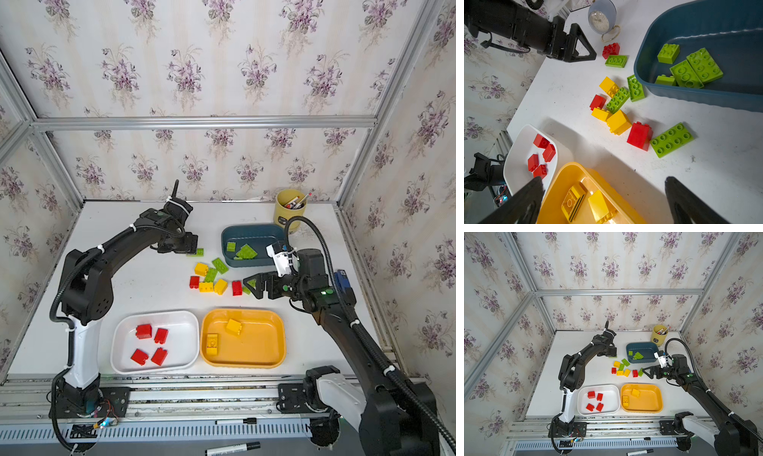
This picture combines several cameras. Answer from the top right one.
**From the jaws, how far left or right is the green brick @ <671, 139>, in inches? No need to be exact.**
Right: 5 inches

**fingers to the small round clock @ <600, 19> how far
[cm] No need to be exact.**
Approximately 43 centimetres

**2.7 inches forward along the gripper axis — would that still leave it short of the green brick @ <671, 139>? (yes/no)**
Yes

